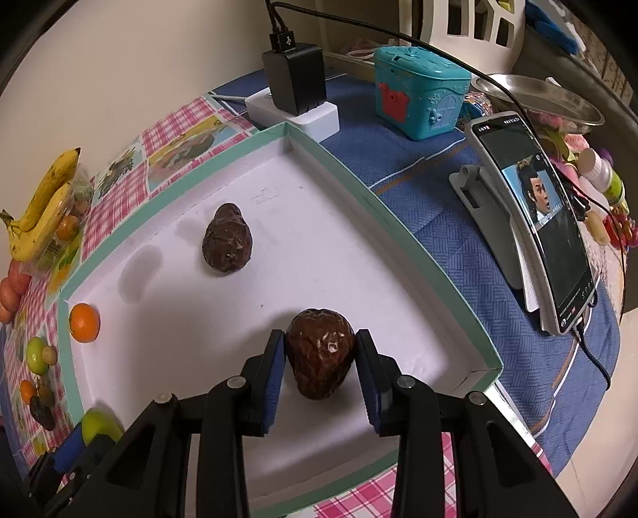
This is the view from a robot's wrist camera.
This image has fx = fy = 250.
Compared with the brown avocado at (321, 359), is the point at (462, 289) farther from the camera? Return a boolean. true
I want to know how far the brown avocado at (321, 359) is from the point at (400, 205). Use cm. 11.8 centimeters
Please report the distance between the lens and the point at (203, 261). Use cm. 16.1 centimeters
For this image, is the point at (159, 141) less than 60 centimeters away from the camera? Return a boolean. true
